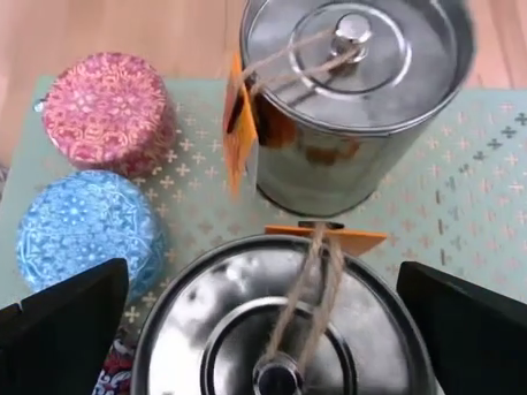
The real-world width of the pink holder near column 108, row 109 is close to 7 centimetres.
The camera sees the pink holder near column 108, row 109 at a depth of 18 centimetres.
